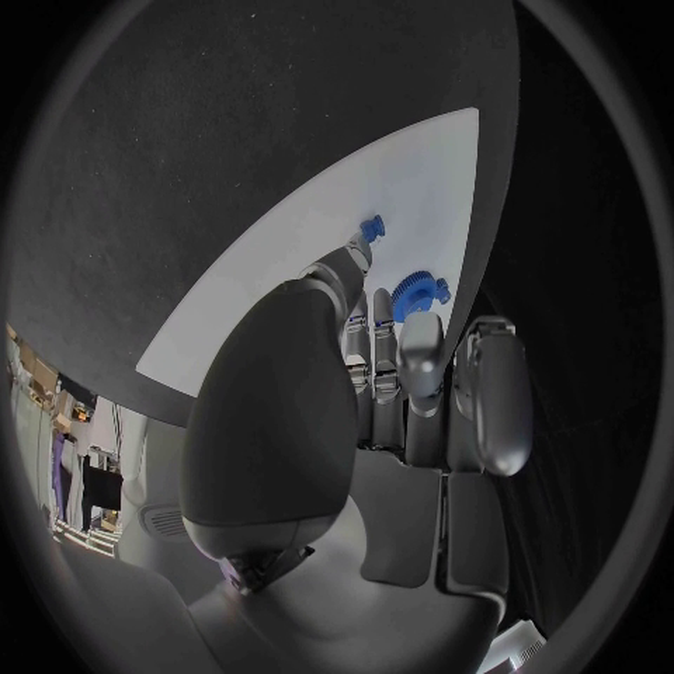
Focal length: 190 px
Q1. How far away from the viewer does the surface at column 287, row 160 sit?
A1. 92 millimeters

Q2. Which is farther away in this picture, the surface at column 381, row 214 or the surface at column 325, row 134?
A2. The surface at column 381, row 214

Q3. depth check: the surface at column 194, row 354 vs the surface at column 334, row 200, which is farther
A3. The surface at column 194, row 354

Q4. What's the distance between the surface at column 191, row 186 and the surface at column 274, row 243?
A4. 65 millimeters

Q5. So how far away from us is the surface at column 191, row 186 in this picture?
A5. 80 millimeters

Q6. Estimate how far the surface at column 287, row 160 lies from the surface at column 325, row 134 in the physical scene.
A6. 26 millimeters

